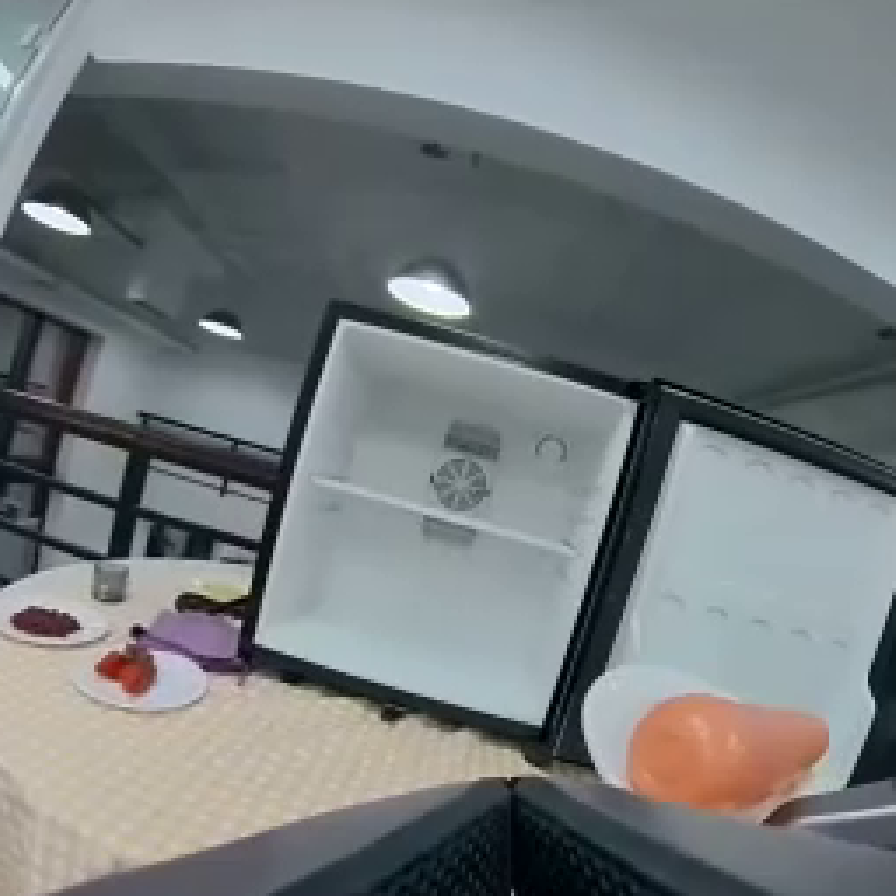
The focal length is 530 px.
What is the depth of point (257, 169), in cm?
288.7
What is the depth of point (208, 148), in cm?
270.2
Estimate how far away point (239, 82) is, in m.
1.21
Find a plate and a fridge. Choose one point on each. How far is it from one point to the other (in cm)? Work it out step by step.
Plate: at (183, 680), depth ≈ 50.2 cm
Fridge: at (502, 495), depth ≈ 77.9 cm
Difference in the image plane ≈ 39.7 cm
Depth difference = 77.9 − 50.2 = 27.7 cm
Distance = √(difference in the image plane² + depth difference²) = √(39.7² + 27.7²) = 48.4 cm
